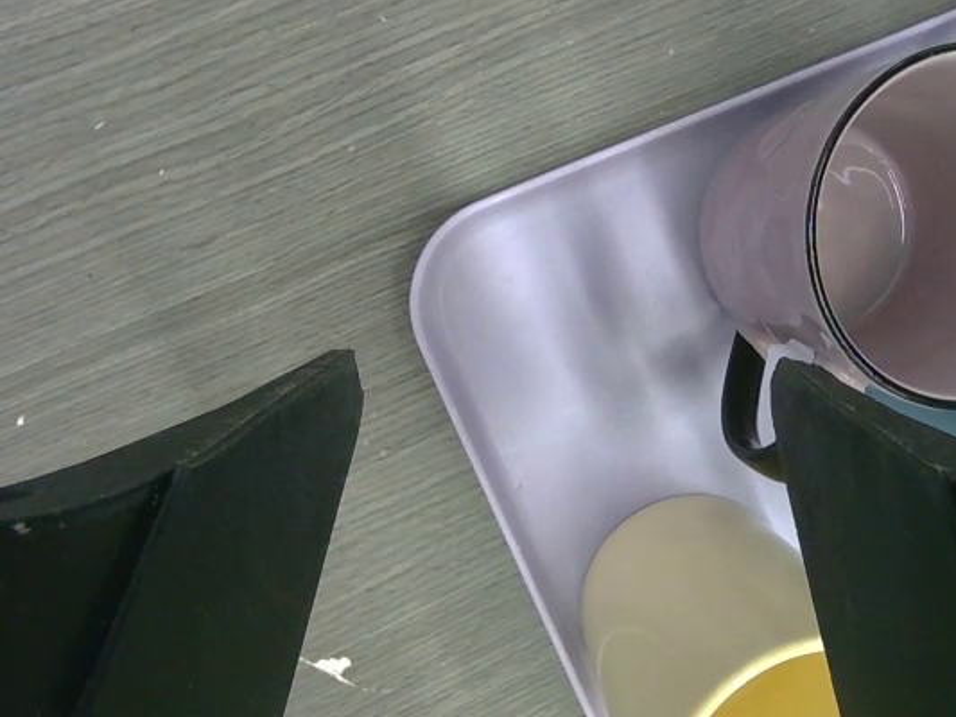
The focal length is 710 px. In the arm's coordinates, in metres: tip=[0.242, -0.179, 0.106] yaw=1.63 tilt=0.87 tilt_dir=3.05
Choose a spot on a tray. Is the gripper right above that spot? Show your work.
Tray: pixel (571, 330)
Spot straight below the gripper: (519, 334)
Gap right in the picture ≈ 0.017 m
Gap up in the picture ≈ 0.001 m
Picture right, in the arm's axes = (cos(yaw), sin(yaw)) = (cos(1.63), sin(1.63)) = (-0.059, 0.998)
Picture up, in the arm's axes = (-sin(yaw), cos(yaw)) = (-0.998, -0.059)
Move = gap right · picture right + gap up · picture up = 0.017 · (-0.059, 0.998) + 0.001 · (-0.998, -0.059) = (-0.002, 0.017) m
New position = tip + move = (0.242, -0.179) + (-0.002, 0.017) = (0.240, -0.162) m
Distance to move = √((-0.002)² + 0.017²) = 0.017 m
Lined up (within 0.02 m)? 0.017 < 0.02, so yes
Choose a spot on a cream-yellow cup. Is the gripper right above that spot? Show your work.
Cream-yellow cup: pixel (700, 622)
Spot straight below the gripper: (519, 334)
Gap right in the picture ≈ 0.039 m
Gap up in the picture ≈ -0.068 m
Picture right, in the arm's axes = (cos(yaw), sin(yaw)) = (cos(1.63), sin(1.63)) = (-0.059, 0.998)
Picture up, in the arm's axes = (-sin(yaw), cos(yaw)) = (-0.998, -0.059)
Move = gap right · picture right + gap up · picture up = 0.039 · (-0.059, 0.998) + (-0.068) · (-0.998, -0.059) = (0.066, 0.043) m
New position = tip + move = (0.242, -0.179) + (0.066, 0.043) = (0.308, -0.136) m
Distance to move = √(0.066² + 0.043²) = 0.079 m
Lined up (within 0.02 m)? 0.079 ≥ 0.02, so no
